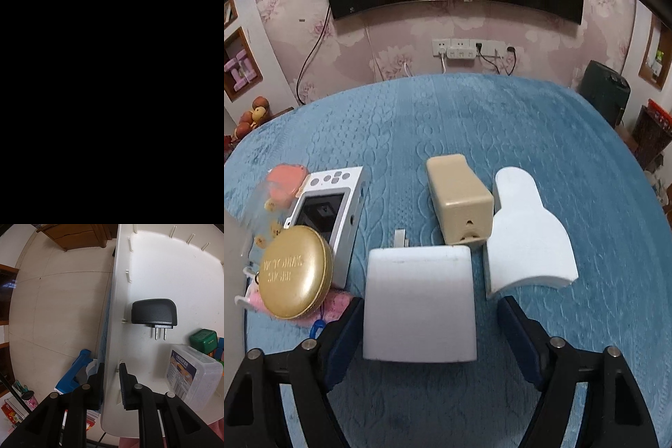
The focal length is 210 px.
1. Is the separation between the white adapter at (x=419, y=305) and the camera under 0.05 metres? (yes/no)
No
2. Give the 3D distance separating the blue cloth at (x=586, y=207) and the white adapter at (x=419, y=305). Use metres.
I'd say 0.144 metres.
3. Please report the distance between the lens and the blue cloth at (x=586, y=207). Use metres.
It's 0.143 metres away.
4. depth of the point at (x=436, y=323)
Use metres.
0.081 metres or so.
